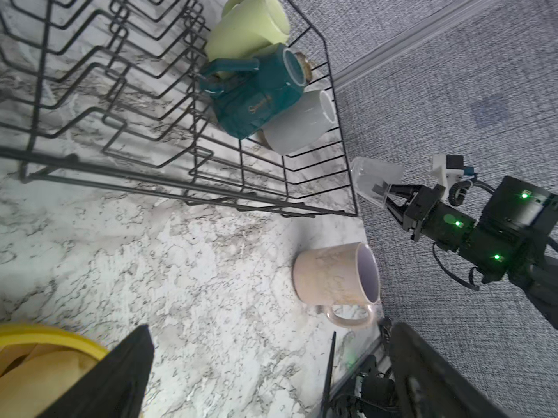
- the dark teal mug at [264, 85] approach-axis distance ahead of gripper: 0.266 m.
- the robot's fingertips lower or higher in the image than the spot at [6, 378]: Higher.
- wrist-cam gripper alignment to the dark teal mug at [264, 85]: 0.000 m to the left, 0.053 m up.
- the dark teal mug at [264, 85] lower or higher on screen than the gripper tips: Higher.
